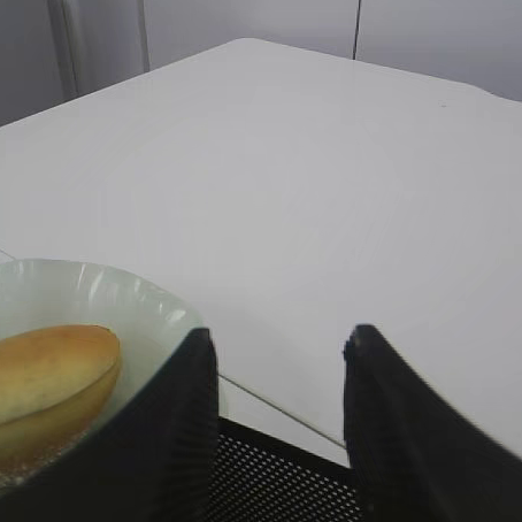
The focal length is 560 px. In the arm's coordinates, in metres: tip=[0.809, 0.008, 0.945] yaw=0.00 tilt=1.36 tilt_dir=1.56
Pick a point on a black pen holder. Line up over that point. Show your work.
Black pen holder: pixel (282, 481)
Going straight down, the gripper lands: below the picture
Gap right in the picture ≈ 0.006 m
Gap up in the picture ≈ 0.024 m
Picture right, in the arm's axes = (cos(yaw), sin(yaw)) = (cos(0.00), sin(0.00)) = (1.000, 0.000)
Picture up, in the arm's axes = (-sin(yaw), cos(yaw)) = (0.000, 1.000)
Move = gap right × picture right + gap up × picture up = 0.006 × (1.000, 0.000) + 0.024 × (0.000, 1.000) = (0.006, 0.024) m
Target = tip + move = (0.809, 0.008) + (0.006, 0.024) = (0.815, 0.032) m
Distance to move = √(0.006² + 0.024²) = 0.025 m
Lined up before moving (within 0.02 m)? 0.025 ≥ 0.02, so no
